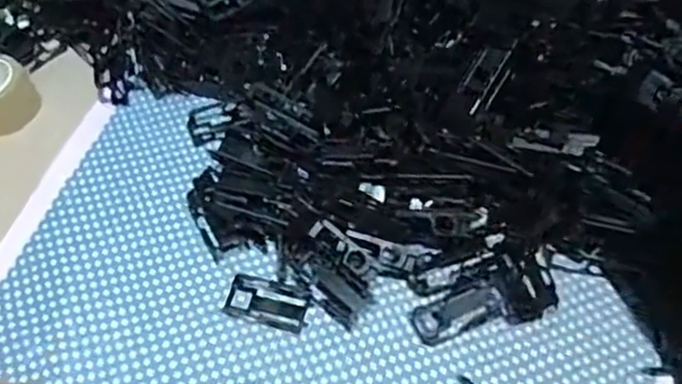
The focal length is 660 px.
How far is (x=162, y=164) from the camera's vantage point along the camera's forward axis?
1.182 feet

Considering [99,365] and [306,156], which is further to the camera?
[306,156]

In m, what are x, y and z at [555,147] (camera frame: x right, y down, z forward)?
(0.105, -0.022, 0.325)

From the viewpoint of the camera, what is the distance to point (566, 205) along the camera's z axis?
32.1cm

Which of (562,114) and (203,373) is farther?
(562,114)

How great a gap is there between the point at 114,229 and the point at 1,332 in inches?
2.71

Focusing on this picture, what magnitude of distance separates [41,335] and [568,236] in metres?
0.252

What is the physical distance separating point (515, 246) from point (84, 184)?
224 millimetres

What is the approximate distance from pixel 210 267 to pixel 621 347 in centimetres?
19.6

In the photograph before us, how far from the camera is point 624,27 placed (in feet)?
1.064

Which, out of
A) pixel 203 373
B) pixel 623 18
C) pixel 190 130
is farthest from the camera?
pixel 190 130

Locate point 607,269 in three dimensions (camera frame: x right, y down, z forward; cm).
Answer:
(12.9, 3.7, 32.1)

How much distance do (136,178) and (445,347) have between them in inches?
7.18

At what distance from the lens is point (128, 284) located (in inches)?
12.59

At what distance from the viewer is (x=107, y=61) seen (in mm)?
387

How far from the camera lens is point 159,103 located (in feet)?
1.257

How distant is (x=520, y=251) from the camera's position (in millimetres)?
323

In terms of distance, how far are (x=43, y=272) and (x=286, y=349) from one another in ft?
0.408

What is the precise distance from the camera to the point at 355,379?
29.4cm

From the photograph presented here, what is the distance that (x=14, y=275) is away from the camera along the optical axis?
1.050 ft

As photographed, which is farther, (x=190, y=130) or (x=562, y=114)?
(x=190, y=130)

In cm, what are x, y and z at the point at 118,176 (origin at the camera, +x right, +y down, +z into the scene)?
(-11.9, -0.8, 35.5)

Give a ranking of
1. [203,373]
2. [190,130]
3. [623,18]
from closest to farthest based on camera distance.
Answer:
[203,373] < [623,18] < [190,130]
